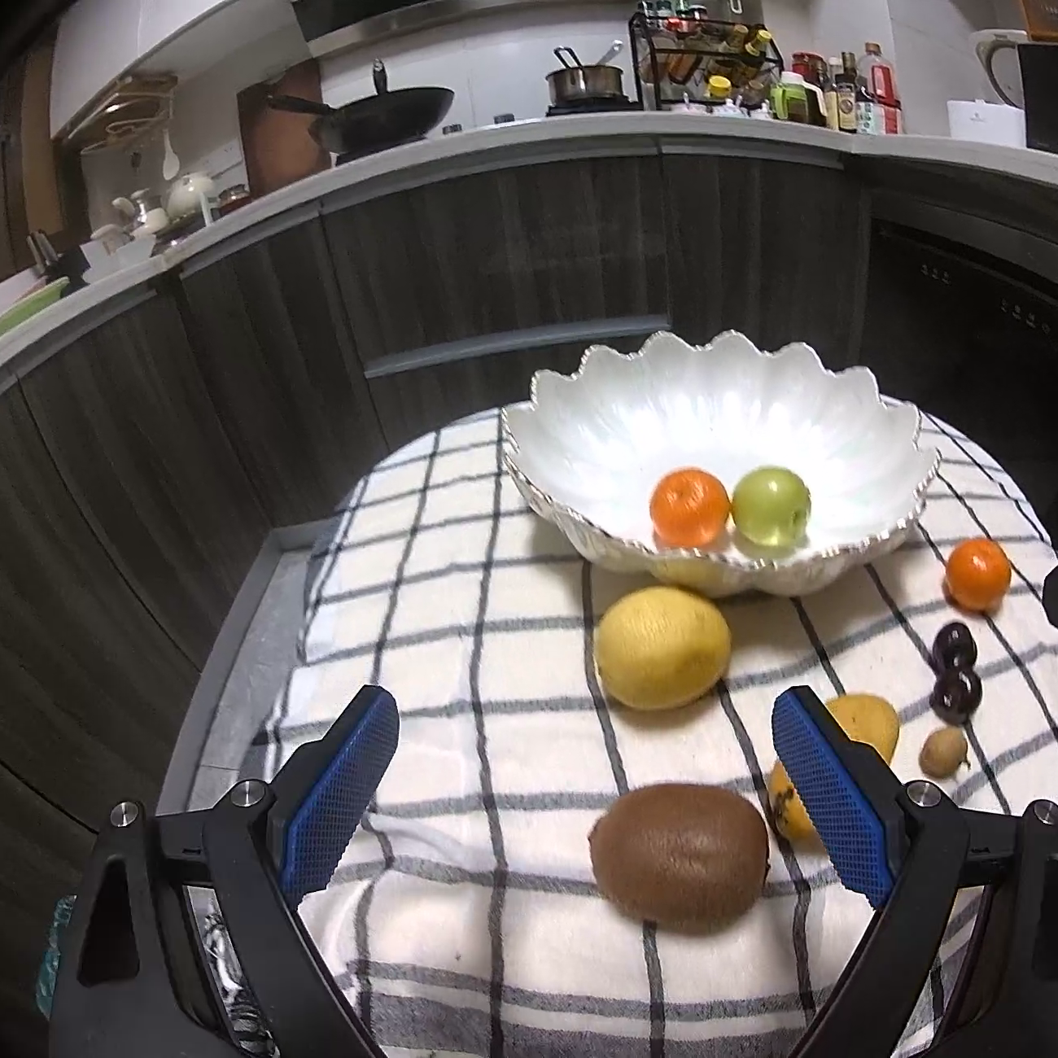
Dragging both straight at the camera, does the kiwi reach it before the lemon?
yes
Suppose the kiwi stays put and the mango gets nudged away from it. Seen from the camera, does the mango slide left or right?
right
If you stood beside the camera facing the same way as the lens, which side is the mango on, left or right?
right
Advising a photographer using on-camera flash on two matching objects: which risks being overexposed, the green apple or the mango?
the mango
